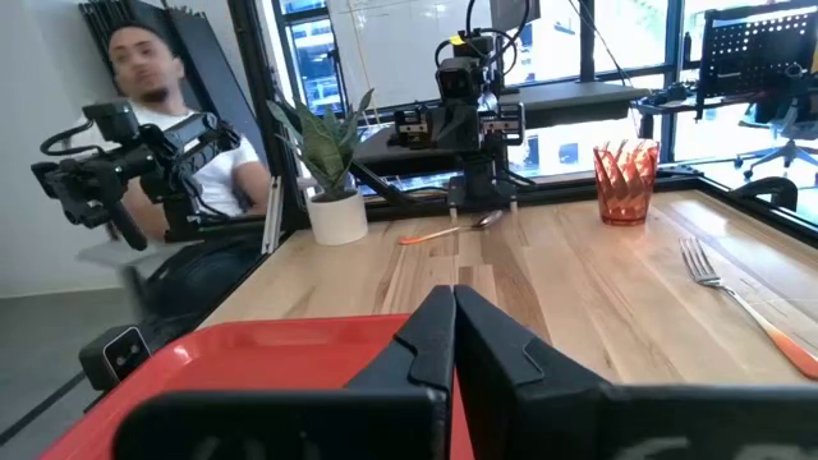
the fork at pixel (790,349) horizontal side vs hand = Right
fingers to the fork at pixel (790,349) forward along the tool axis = 18.6 centimeters
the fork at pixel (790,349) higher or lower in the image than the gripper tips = Lower
